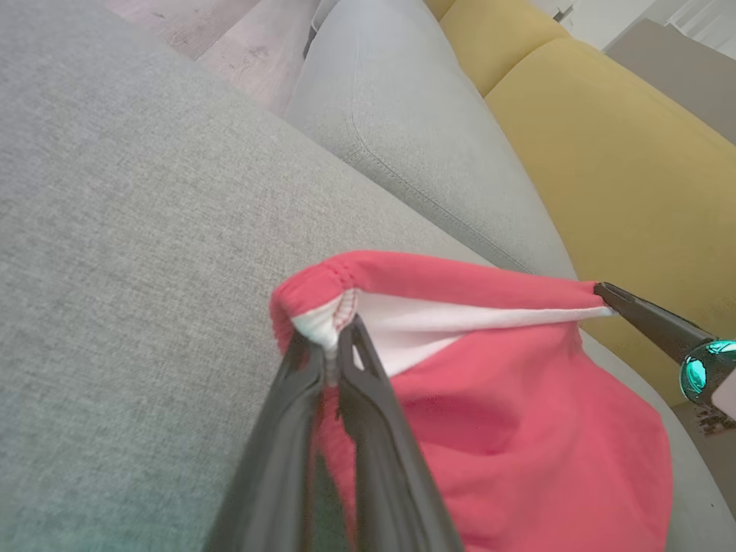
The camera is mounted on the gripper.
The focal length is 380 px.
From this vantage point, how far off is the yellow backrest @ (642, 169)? 80.6cm
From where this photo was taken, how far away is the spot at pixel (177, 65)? 22.9cm
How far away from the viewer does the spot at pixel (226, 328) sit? 13.1cm
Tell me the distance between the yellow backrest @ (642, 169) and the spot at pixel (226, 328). 93.6cm
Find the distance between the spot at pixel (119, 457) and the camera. 8.9cm
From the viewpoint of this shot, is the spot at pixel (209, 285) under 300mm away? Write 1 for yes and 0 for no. 1
